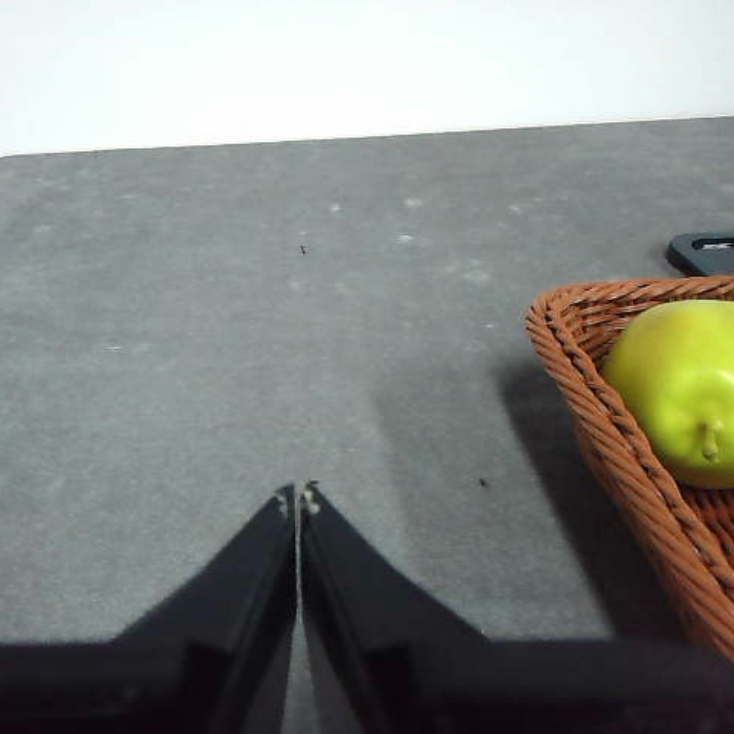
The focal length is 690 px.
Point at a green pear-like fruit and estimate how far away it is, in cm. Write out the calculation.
Pixel: (698, 389)
Edges: (688, 300), (688, 485)
Size in pixels = 485 - 300 = 185 px
Actual size ≈ 6.8 cm
Distance from the camera = focal length × actual size / size in pixels = 690 × 6.8 / 185 = 25.4 cm
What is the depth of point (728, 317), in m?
0.248
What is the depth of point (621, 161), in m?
0.636
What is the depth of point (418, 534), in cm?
27.7
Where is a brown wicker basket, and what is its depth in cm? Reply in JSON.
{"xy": [591, 367], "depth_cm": 25.4}
